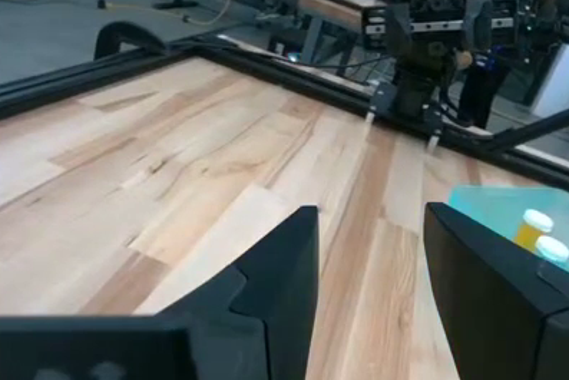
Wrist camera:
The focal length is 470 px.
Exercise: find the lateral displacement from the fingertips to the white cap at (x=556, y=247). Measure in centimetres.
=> 18.8 centimetres right
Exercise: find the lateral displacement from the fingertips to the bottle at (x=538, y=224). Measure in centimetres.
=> 18.8 centimetres right
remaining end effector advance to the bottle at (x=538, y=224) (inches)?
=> 11.4 inches
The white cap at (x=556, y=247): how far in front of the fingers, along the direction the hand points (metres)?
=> 0.250 metres
